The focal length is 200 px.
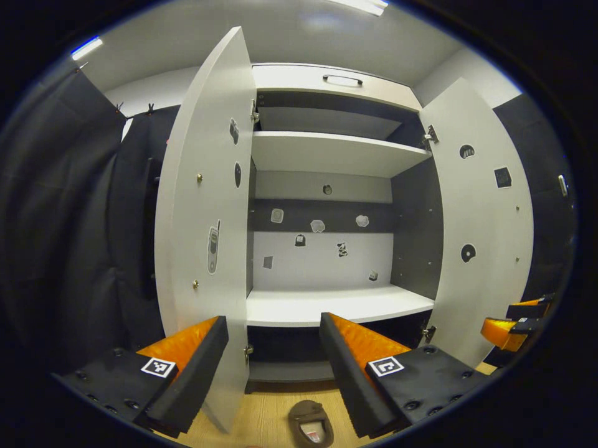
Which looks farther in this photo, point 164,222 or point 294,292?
point 294,292

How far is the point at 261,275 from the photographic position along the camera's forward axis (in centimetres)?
65.2

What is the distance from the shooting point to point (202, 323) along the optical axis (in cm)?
11.9

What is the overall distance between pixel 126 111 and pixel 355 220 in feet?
5.090

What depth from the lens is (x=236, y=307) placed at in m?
0.271

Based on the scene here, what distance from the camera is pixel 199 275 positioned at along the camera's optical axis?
0.145 metres

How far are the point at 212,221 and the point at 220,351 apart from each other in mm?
136

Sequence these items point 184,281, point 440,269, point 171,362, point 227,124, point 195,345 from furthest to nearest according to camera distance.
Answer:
1. point 440,269
2. point 227,124
3. point 184,281
4. point 195,345
5. point 171,362

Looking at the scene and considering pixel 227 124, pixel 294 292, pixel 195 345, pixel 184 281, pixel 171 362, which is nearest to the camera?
pixel 171 362

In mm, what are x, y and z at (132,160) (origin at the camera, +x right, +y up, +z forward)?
(-821, 374, 692)

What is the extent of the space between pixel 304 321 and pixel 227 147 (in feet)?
1.250

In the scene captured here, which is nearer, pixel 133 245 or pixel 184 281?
pixel 184 281

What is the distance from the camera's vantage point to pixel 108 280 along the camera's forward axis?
0.533 meters

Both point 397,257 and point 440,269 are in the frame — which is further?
point 397,257

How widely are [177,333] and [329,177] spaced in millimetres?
684

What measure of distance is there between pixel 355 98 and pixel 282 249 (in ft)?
1.958

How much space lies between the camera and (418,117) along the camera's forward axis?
0.458 m

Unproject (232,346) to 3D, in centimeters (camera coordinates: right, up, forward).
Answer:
(-8.9, -20.2, 22.5)

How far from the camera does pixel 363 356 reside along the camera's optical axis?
0.259 feet

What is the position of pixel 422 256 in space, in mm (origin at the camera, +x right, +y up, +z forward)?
(367, -103, 499)

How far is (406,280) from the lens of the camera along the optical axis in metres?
0.568

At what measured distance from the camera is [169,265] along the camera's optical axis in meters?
0.102

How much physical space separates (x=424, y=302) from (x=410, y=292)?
11.4 cm
